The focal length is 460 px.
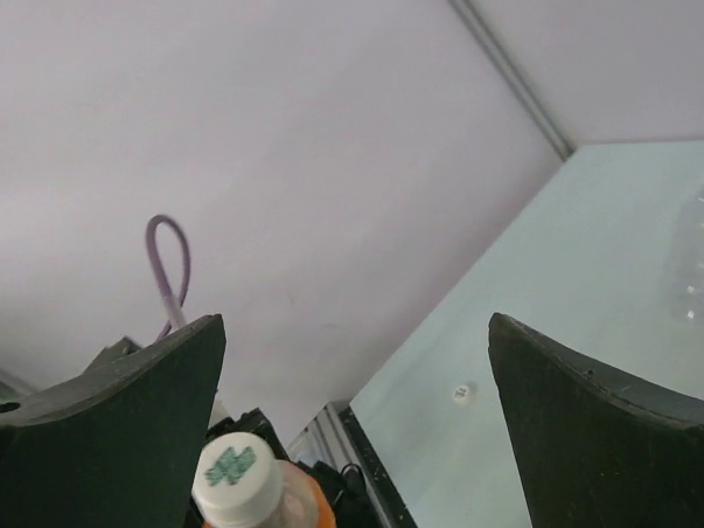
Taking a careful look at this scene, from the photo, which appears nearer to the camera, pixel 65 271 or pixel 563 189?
pixel 65 271

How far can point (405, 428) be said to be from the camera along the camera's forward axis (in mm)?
735

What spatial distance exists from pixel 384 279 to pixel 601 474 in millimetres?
853

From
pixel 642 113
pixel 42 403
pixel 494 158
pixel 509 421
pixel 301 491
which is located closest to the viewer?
pixel 42 403

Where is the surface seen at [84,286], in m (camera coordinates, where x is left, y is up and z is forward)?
(0.456, -0.039, 0.778)

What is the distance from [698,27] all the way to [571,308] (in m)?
0.39

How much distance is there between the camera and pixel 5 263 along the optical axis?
738 mm

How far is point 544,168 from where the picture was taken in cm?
97.8

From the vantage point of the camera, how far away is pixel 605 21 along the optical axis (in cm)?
66.1

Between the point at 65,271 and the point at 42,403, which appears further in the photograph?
the point at 65,271

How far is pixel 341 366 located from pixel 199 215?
1.352ft

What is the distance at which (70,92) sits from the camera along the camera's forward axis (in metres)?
0.71

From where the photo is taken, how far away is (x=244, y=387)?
35.46 inches

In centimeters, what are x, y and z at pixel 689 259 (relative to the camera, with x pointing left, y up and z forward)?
(-42.6, 0.5, 56.4)

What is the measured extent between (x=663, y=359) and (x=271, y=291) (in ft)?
2.06

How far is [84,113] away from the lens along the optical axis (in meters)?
0.72

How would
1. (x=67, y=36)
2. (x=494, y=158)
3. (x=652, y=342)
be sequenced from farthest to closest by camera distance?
(x=494, y=158) > (x=67, y=36) > (x=652, y=342)

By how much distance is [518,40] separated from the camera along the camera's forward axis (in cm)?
82.4

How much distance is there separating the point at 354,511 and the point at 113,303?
531mm

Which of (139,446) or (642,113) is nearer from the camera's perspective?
(139,446)

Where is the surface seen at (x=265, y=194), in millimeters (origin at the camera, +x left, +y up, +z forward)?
(155, 125, 828)

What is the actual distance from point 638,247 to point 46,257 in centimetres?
91.8

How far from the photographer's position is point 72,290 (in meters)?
0.77
